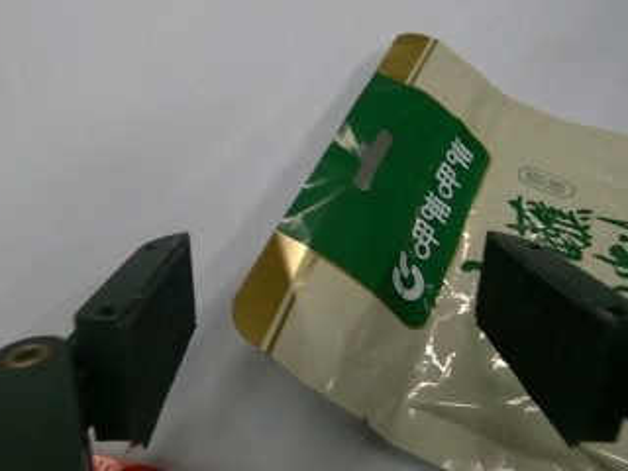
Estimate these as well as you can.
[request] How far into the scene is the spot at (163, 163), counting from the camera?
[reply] 14.1 centimetres
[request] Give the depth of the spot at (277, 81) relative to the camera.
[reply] 16.1 centimetres
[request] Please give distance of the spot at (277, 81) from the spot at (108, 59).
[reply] 6.9 centimetres
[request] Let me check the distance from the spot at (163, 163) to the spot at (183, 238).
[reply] 6.3 centimetres
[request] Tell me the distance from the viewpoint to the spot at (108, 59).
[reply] 16.4 centimetres
